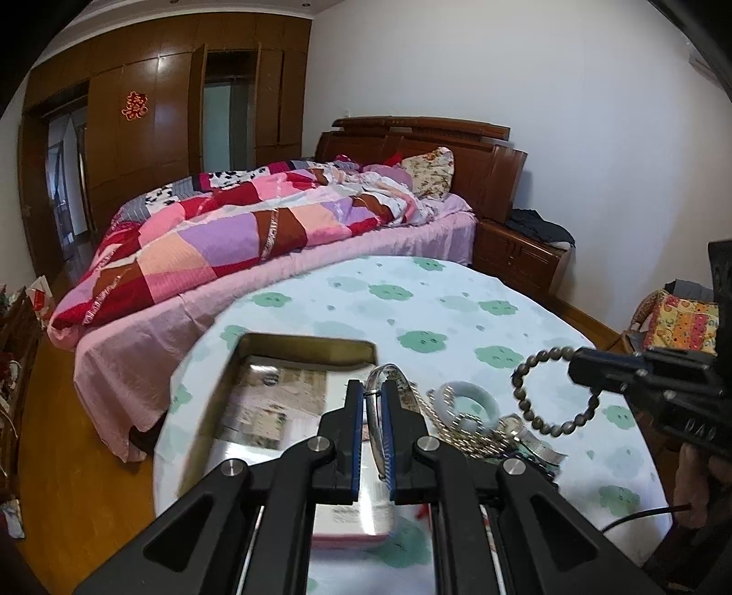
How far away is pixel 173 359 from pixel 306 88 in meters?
3.525

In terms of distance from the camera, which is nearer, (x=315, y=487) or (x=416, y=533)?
(x=315, y=487)

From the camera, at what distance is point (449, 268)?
530mm

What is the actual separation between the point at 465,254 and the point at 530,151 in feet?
2.786

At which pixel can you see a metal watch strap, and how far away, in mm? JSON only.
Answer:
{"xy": [531, 440], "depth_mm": 237}

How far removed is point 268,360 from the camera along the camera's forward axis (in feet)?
0.994

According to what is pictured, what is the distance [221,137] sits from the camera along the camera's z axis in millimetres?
2848

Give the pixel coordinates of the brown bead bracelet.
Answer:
(556, 392)

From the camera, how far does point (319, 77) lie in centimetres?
236.7

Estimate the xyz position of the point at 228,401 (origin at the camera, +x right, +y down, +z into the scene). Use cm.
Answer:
(-14.2, 8.7, 25.2)

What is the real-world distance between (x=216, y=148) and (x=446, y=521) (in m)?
4.180

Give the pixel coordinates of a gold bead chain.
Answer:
(462,435)

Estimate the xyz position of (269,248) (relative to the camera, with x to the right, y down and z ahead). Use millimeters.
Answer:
(-321, -215, 850)

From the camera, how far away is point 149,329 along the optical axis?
58.6 centimetres

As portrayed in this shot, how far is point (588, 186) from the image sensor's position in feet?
3.791

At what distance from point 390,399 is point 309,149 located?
3624mm

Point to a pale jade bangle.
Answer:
[467,403]

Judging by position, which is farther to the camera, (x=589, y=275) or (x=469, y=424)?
(x=589, y=275)

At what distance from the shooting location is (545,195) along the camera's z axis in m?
1.392

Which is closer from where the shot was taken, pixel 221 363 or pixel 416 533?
pixel 416 533

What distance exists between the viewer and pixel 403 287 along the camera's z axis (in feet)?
1.541
